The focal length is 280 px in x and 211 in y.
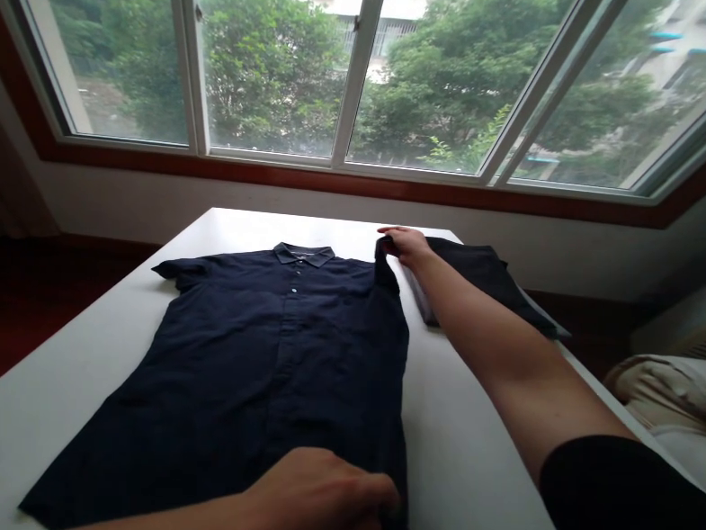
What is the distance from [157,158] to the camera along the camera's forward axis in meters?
1.272

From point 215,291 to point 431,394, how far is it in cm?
45.4

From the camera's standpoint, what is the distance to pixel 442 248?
815 millimetres

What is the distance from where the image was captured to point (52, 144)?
115.6cm

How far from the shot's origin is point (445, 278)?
43.1 centimetres

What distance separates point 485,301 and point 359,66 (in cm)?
125.4

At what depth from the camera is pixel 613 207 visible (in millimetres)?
1619

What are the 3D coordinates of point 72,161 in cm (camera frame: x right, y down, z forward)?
(-159.8, -77.9, 128.2)

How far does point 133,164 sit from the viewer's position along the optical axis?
4.392ft

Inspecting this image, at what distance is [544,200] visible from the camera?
1609 millimetres

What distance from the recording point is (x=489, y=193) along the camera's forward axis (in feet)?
5.134

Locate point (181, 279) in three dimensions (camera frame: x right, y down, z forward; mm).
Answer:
(-375, 45, 567)

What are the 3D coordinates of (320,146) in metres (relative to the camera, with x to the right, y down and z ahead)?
(-0.858, -4.239, 7.150)

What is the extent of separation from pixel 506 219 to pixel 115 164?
2290 mm

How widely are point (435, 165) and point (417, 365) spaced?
755.1cm

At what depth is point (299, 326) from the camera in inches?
21.06
